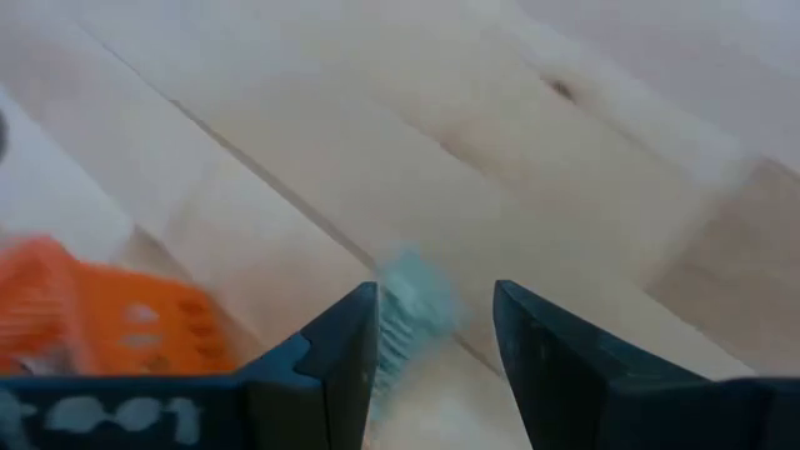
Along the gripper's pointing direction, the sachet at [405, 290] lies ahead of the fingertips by 1.1 cm.
